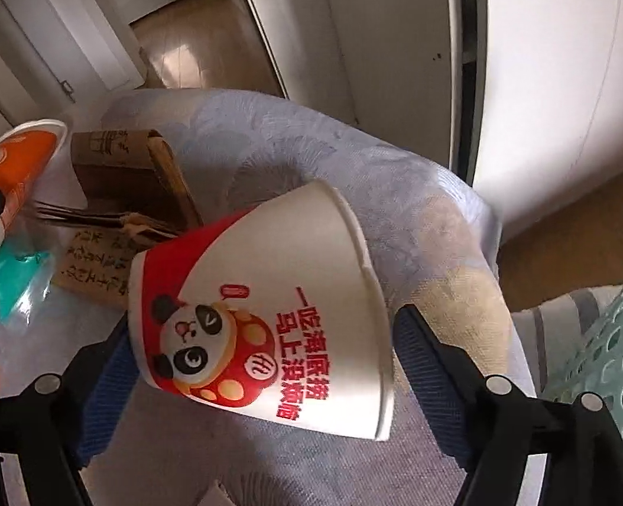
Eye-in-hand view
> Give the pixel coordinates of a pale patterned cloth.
[311, 153]
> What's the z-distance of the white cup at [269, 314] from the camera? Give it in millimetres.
~99 mm
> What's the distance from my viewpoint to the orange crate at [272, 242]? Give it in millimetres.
not visible
